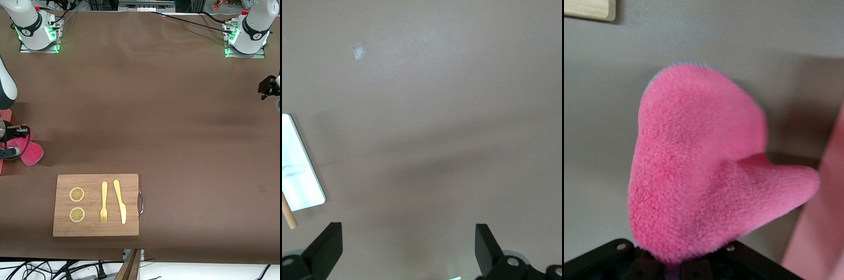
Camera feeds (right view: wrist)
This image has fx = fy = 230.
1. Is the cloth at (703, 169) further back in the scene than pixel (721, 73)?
no
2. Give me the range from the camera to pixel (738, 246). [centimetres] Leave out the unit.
11
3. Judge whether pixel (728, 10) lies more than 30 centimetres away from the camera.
no
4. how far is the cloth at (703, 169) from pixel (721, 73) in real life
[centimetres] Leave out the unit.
13
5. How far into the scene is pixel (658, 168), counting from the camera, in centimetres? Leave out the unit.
12
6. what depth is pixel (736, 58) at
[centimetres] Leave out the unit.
23
